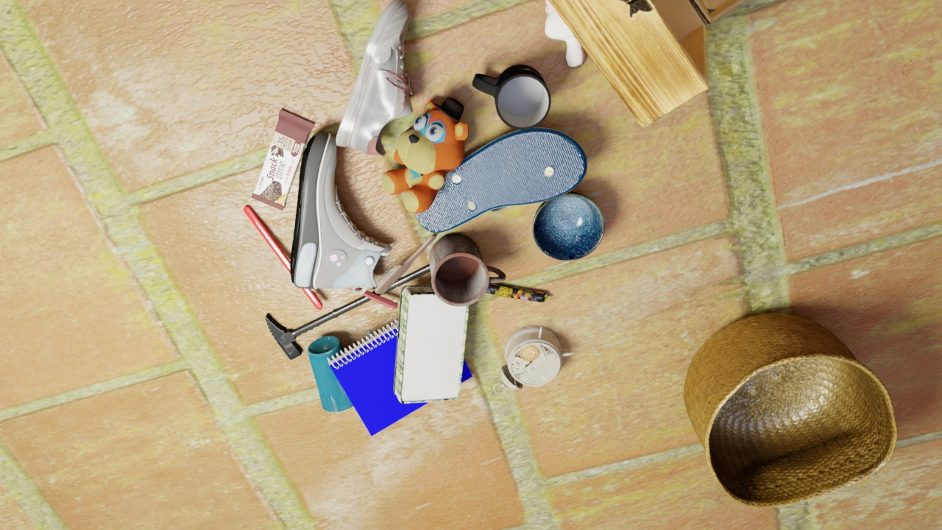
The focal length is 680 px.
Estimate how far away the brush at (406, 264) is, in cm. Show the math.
Edges: (375, 293), (434, 234)
True size across the view: about 13.8 cm
Size in the image = sqrt((434 - 375)^2 + (293 - 234)^2) = 83 px
Distance from the camera = focal length * true size / size in the image = 680 * 13.8 / 83 = 113.1 cm
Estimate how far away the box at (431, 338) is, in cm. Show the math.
Edges: (429, 286), (421, 402)
True size across the view: about 19.8 cm
Size in the image = sqrt((429 - 421)^2 + (402 - 286)^2) = 116 px
Distance from the camera = focal length * true size / size in the image = 680 * 19.8 / 116 = 116.1 cm
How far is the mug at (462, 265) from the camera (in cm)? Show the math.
Edges: (433, 244), (481, 297)
True size across the view: about 11.5 cm
Size in the image = sqrt((481 - 433)^2 + (297 - 244)^2) = 72 px
Distance from the camera = focal length * true size / size in the image = 680 * 11.5 / 72 = 108.6 cm
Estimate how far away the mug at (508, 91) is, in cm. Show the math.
Edges: (473, 86), (547, 87)
True size across the view: about 10.8 cm
Size in the image = sqrt((547 - 473)^2 + (87 - 86)^2) = 74 px
Distance from the camera = focal length * true size / size in the image = 680 * 10.8 / 74 = 99.2 cm
